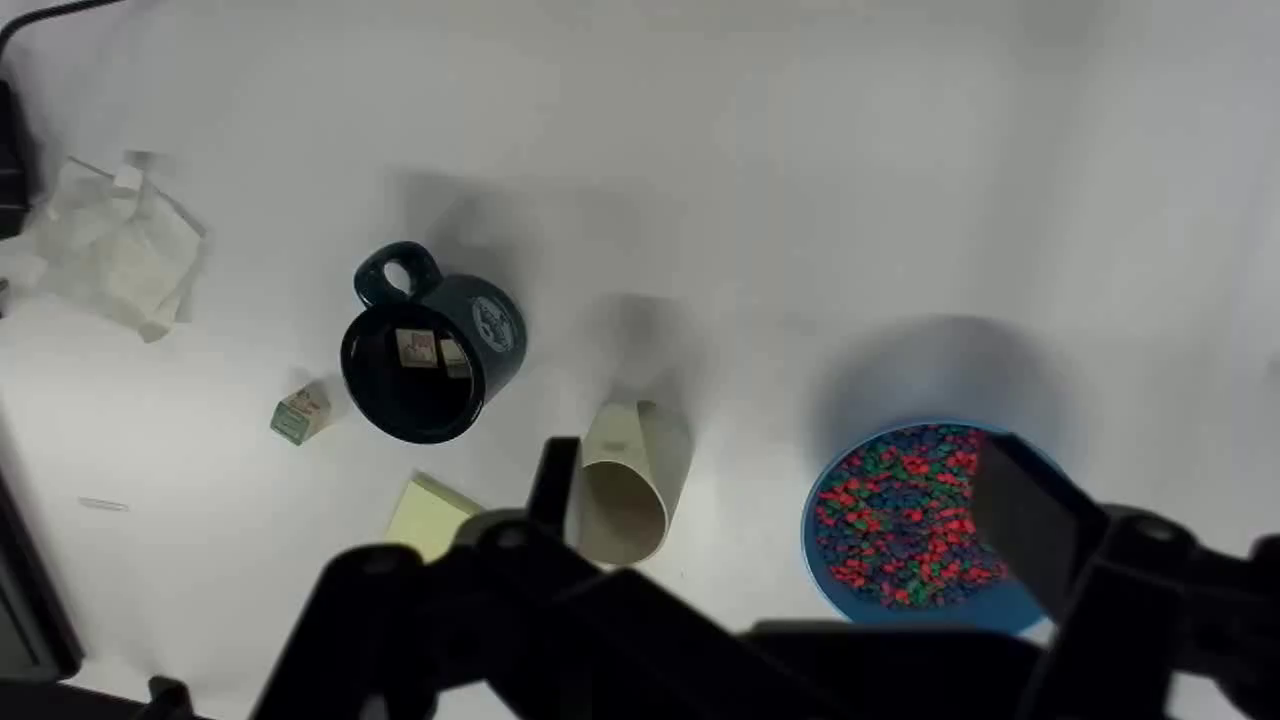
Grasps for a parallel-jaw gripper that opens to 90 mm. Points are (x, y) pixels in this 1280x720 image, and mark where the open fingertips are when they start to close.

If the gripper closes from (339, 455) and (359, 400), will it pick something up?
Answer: No

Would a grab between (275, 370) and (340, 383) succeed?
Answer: No

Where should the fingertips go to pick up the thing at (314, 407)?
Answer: [[285, 391], [337, 425]]

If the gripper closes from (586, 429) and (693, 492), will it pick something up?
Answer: Yes

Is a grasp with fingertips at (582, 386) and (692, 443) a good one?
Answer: No

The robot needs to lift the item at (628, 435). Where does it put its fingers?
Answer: [[589, 432], [687, 496]]

